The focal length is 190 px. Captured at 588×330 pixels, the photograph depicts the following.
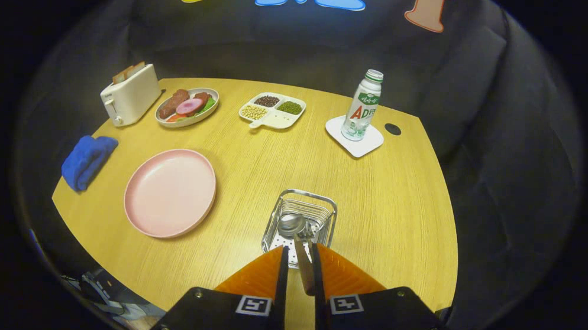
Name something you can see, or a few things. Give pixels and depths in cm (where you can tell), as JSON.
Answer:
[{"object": "pink plate", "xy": [169, 192], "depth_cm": 33.3}, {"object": "spoon", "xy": [298, 234]}, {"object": "wire cutlery holder", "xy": [328, 209]}]

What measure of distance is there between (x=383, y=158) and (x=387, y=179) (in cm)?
7.7

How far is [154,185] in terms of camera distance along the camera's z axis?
1.098 feet

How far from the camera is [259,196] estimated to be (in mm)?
358

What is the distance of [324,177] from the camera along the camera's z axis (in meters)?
0.399

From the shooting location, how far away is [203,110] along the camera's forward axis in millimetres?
510

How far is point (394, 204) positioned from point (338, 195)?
0.124 metres

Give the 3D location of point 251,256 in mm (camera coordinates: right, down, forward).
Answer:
(-70, 165, 270)

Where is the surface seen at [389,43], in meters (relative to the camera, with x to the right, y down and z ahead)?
(0.305, -0.465, 0.454)

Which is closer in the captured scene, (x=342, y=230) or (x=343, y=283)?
(x=343, y=283)

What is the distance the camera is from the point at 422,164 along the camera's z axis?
45.4cm

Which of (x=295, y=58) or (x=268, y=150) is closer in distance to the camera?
(x=268, y=150)

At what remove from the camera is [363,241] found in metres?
0.295

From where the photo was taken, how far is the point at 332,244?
29.2cm

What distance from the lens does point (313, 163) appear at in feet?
1.406

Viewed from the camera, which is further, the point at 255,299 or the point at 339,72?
the point at 339,72

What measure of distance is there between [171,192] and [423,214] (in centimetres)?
52.9

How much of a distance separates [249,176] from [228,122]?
8.73 inches
